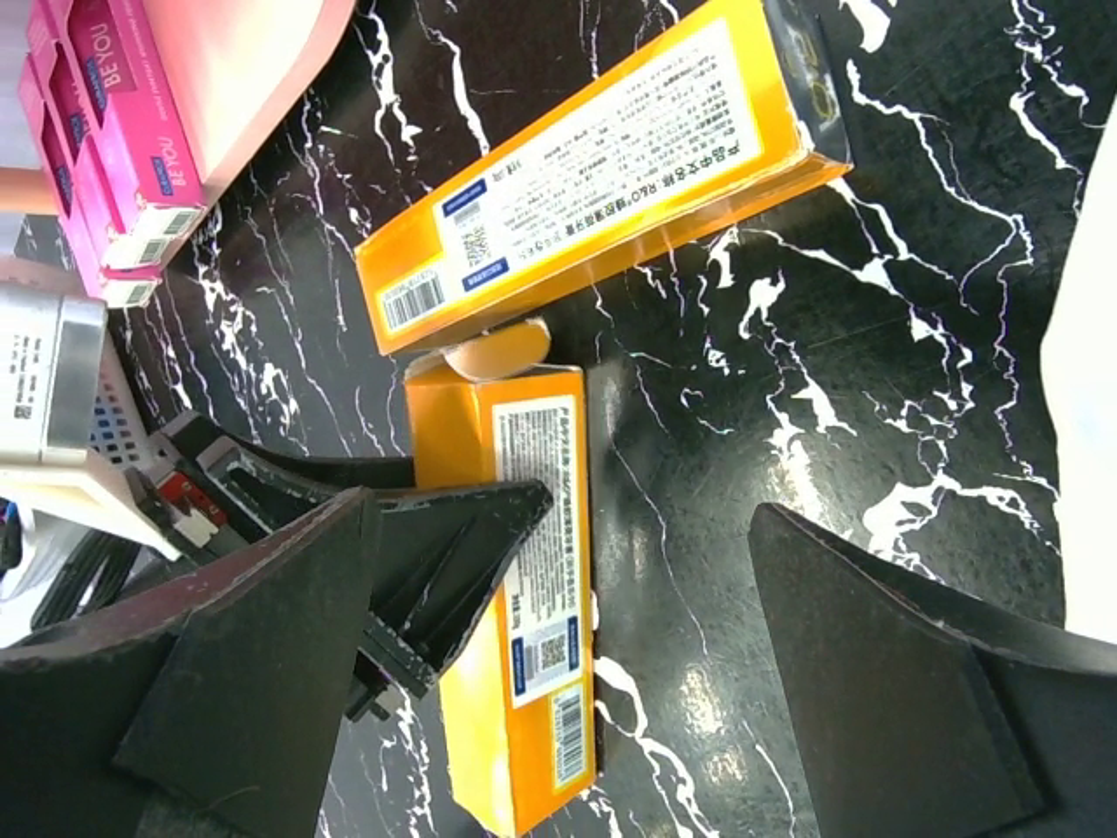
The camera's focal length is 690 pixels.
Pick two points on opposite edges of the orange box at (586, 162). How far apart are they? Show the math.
Real size ≈ 5.4 cm
Edge pixels: (562, 106), (631, 265)
Size in the image = sqrt((631 - 562)^2 + (265 - 106)^2) = 173 px
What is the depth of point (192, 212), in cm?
37.3
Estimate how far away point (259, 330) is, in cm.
42.2
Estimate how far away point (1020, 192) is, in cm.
17.1
